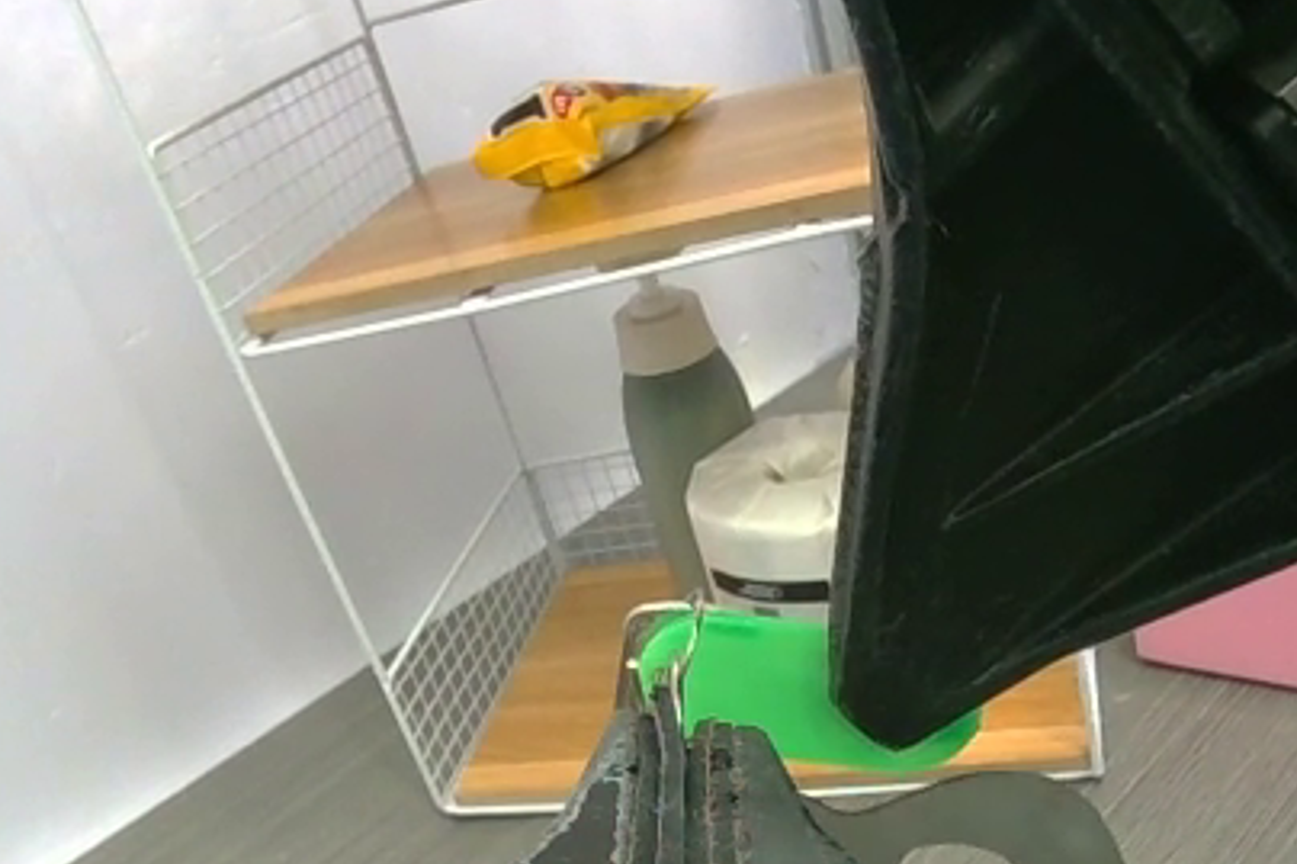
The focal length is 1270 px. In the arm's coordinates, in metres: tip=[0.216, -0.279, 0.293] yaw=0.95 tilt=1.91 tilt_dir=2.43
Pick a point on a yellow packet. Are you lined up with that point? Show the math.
Yellow packet: at (566, 133)
Spot straight below the gripper: below the image
Error right in the image ~ -0.051 m
Error up in the image ~ 0.395 m
Image right, in the arm's axes = (cos(yaw), sin(yaw)) = (cos(0.95), sin(0.95)) = (0.582, 0.813)
Image up, in the arm's axes = (-sin(yaw), cos(yaw)) = (-0.813, 0.582)
Move = error right * image right + error up * image up = -0.051 * (0.582, 0.813) + 0.395 * (-0.813, 0.582) = (-0.351, 0.188) m
Goal = tip + move = (0.216, -0.279) + (-0.351, 0.188) = (-0.135, -0.091) m
Length of the move = sqrt((-0.351)**2 + 0.188**2) = 0.398 m
Lined up (within 0.02 m)? 0.398 >= 0.02, so no
